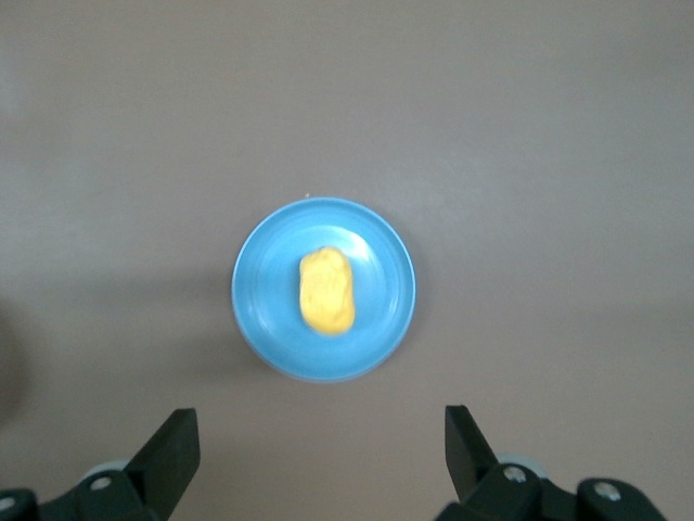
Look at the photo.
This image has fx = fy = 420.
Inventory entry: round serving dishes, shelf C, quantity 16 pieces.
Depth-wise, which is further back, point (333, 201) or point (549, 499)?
point (333, 201)

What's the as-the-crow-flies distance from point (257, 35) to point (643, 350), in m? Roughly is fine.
around 0.56 m

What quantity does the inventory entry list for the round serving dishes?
16 pieces

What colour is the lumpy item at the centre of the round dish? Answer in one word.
Yellow

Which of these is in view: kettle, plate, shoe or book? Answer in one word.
Plate

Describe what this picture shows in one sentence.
A smooth yellow lump sits on a round blue plate on a plain greyish surface, with two black gripper fingers at the bottom edge.

